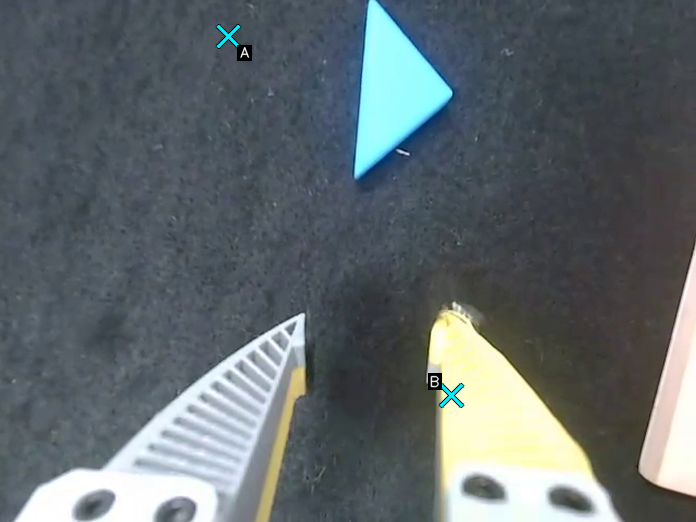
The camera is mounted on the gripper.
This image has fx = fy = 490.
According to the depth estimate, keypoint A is 14.5 centimetres from the camera.
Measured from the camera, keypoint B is 9.9 centimetres away.
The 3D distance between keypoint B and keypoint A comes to 11.6 centimetres.
